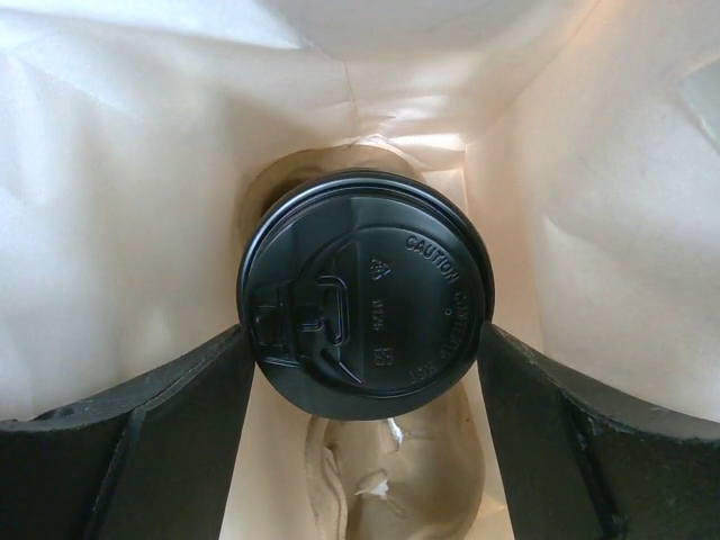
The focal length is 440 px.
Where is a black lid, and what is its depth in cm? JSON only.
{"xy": [366, 298], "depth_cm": 14.2}
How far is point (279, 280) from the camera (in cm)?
13.7
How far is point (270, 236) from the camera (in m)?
0.134
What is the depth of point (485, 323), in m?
0.139
